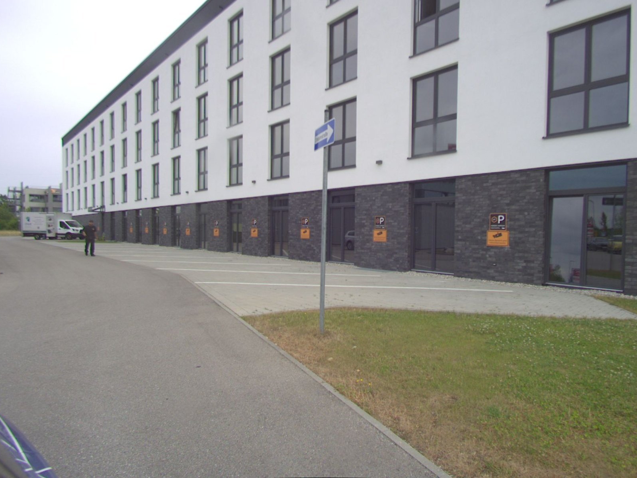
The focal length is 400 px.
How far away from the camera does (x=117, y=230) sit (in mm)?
38418

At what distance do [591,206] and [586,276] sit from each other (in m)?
1.64

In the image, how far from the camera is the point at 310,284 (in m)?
10.5

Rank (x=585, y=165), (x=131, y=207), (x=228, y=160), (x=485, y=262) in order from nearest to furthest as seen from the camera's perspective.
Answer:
(x=585, y=165)
(x=485, y=262)
(x=228, y=160)
(x=131, y=207)

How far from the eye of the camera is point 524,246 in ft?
33.0

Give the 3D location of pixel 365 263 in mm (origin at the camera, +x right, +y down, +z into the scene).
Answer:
(1676, 867, 14245)

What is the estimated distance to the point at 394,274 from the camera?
1289cm

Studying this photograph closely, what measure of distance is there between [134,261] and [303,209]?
338 inches

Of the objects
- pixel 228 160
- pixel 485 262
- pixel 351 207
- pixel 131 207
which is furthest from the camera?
pixel 131 207

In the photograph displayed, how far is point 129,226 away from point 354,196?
27.3 meters

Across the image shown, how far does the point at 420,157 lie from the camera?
1260cm

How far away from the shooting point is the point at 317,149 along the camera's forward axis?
5.23 m

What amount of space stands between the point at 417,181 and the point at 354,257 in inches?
161

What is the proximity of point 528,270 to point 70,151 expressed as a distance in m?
62.2

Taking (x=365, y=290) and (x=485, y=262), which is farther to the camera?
(x=485, y=262)

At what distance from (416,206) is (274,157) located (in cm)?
852

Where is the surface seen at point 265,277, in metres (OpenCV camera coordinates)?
(-1.62, 1.15, 12.27)

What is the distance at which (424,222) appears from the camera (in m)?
12.9

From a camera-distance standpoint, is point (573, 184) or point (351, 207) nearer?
point (573, 184)

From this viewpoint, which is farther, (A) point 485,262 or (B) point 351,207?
(B) point 351,207

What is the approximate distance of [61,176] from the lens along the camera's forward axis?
200 feet

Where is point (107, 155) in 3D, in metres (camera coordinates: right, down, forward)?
(-21.58, -8.28, 41.01)

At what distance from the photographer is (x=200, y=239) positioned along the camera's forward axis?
25.5m
